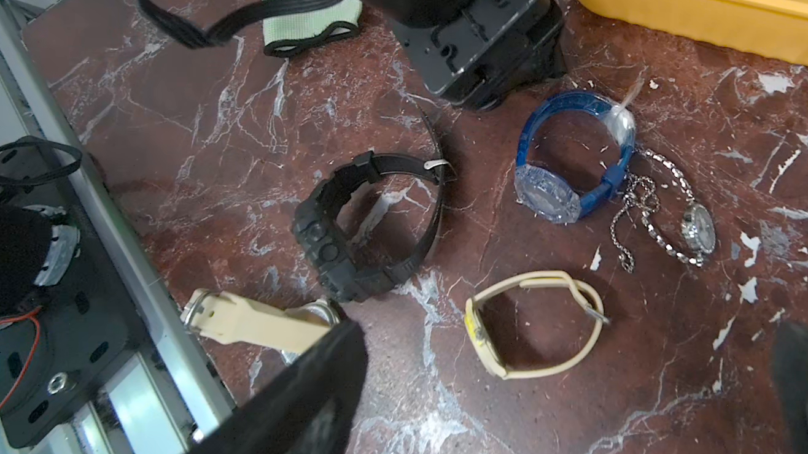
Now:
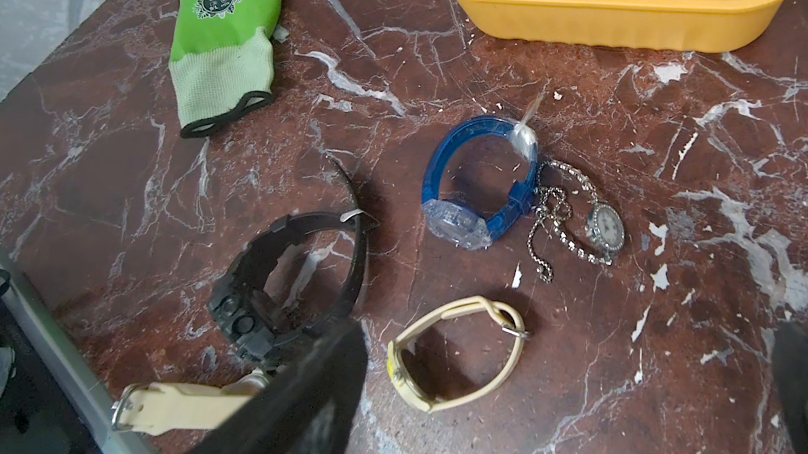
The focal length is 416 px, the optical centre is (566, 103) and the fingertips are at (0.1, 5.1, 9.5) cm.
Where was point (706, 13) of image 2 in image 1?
out of view
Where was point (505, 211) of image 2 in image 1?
[598, 191]
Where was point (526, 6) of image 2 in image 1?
out of view
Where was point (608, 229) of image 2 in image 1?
[702, 230]
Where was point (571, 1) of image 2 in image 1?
out of view
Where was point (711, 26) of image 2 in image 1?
out of view
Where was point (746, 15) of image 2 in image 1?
out of view
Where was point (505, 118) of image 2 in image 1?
[603, 97]
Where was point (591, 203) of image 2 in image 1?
[683, 200]
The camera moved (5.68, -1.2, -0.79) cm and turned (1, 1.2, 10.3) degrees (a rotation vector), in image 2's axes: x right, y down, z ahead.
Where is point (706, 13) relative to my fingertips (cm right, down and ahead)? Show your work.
Match in image 1: out of view, so can't triangulate
Depth by eye ≈ 23.1 cm
Right of the camera ≈ 7.8 cm
Down from the camera ≈ -4.7 cm
Offset = (right, down, depth) - fingertips = (7.8, -4.7, 23.1) - (0.1, 5.1, 9.5) = (7.7, -9.8, 13.6) cm
Would the fingertips close on that exact spot? no
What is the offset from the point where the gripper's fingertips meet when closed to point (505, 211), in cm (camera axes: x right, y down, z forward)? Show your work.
Match in image 1: (598, 191)
Lens distortion: small
Without the rotation = (598, 191) rotated by (-1, -1.2, -10.3) degrees = (605, 192)
Parallax in x = 605 - 505 = 100 px
Pixels from centre = 605 - 566 = 39 px
Depth = (focal length * move right - pixels from centre * move ahead) / parallax = (416 * 5.68 - 39 * (-0.79)) / 100 = (2362.88 - (-30.81)) / 100 = 2393.69 / 100 = 23.9 cm
Right of the camera ≈ -3.5 cm
Down from the camera ≈ 5.8 cm
Offset = (right, down, depth) - fingertips = (-3.5, 5.8, 23.9) - (0.1, 5.1, 9.5) = (-3.6, 0.7, 14.4) cm
Would the fingertips close on that exact spot? no
